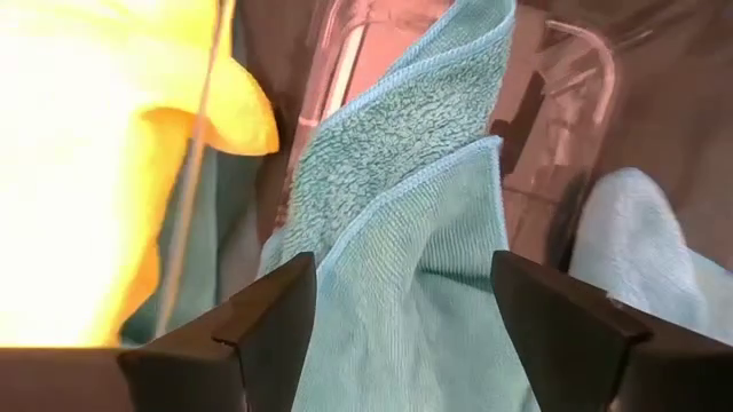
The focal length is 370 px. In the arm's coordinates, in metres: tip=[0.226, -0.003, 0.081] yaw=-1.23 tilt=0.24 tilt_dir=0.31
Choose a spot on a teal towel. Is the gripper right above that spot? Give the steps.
Teal towel: pixel (401, 172)
Where the gripper would land: (393, 242)
Error right in the picture ≈ 0.004 m
Error up in the picture ≈ 0.029 m
Picture right, in the arm's axes = (cos(yaw), sin(yaw)) = (cos(-1.23), sin(-1.23)) = (0.334, -0.942)
Picture up, in the arm's axes = (-sin(yaw), cos(yaw)) = (0.942, 0.334)
Move = error right × picture right + error up × picture up = 0.004 × (0.334, -0.942) + 0.029 × (0.942, 0.334) = (0.029, 0.006) m
Goal = tip + move = (0.226, -0.003) + (0.029, 0.006) = (0.255, 0.003) m
Distance to move = √(0.029² + 0.006²) = 0.030 m
Lined up (within 0.02 m)? 0.030 ≥ 0.02, so no
